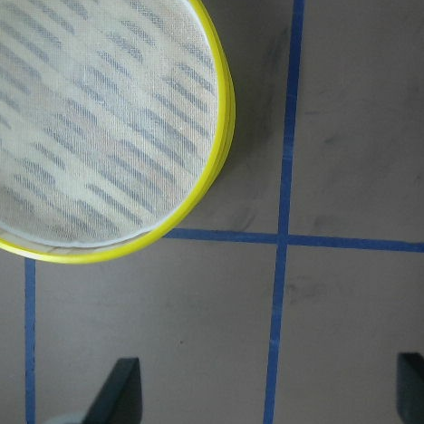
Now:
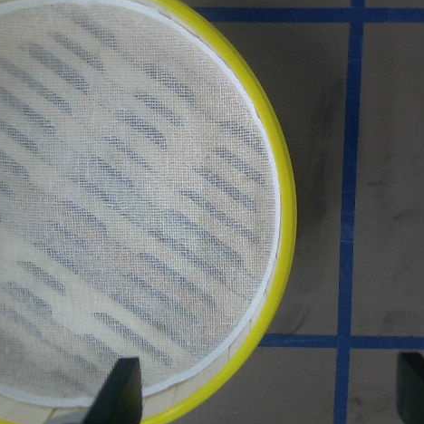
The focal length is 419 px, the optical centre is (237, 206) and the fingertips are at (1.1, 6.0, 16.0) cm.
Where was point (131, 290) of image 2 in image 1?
[114, 167]
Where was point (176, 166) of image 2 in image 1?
[149, 75]
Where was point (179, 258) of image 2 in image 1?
[150, 145]
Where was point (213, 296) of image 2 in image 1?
[173, 174]
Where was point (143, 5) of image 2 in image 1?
out of view
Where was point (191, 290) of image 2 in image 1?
[158, 169]
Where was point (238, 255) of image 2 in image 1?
[193, 144]
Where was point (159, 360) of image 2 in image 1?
[132, 220]
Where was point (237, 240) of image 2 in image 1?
[192, 132]
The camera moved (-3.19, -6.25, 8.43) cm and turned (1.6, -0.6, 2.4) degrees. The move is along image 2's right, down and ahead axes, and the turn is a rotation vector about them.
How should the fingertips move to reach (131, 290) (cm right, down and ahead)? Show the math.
Same point in image 1: (114, 167)
Lens distortion: small
Corrected for the turn = (114, 167) rotated by (-1.6, 0.6, -2.4) degrees = (118, 184)
Shift in y = 184 - 290 = -106 px
Pixels from centre = 184 - 206 = -22 px
Depth = (focal length × move down - pixels from centre × move ahead) / shift = (419 × (-6.25) - (-22) × 8.43) / (-106) = (-2618.75 - (-185.46)) / (-106) = -2433.29 / (-106) = 23.0 cm
Right of the camera = (x - centre x) × depth / focal length = (131 - 237) × 23.0 / 419 = -5.8 cm
Down from the camera = (y - centre y) × depth / focal length = (290 - 206) × 23.0 / 419 = 4.6 cm
Offset = (right, down, depth) - fingertips = (-5.8, 4.6, 23.0) - (1.1, 6.0, 16.0) = (-6.9, -1.4, 7.0) cm
Would closing now pinch that exact spot? no
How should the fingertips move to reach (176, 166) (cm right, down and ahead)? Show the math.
Same point in image 1: (149, 75)
Lens distortion: small
Corrected for the turn = (149, 75) rotated by (-1.6, 0.6, -2.4) degrees = (149, 92)
Shift in y = 92 - 166 = -74 px
Pixels from centre = 92 - 206 = -114 px
Depth = (focal length × move down - pixels from centre × move ahead) / shift = (419 × (-6.25) - (-114) × 8.43) / (-74) = (-2618.75 - (-961.02)) / (-74) = -1657.73 / (-74) = 22.4 cm
Right of the camera = (x - centre x) × depth / focal length = (176 - 237) × 22.4 / 419 = -3.3 cm
Down from the camera = (y - centre y) × depth / focal length = (166 - 206) × 22.4 / 419 = -2.1 cm
Offset = (right, down, depth) - fingertips = (-3.3, -2.1, 22.4) - (1.1, 6.0, 16.0) = (-4.4, -8.1, 6.4) cm
Would closing now pinch that exact spot? no
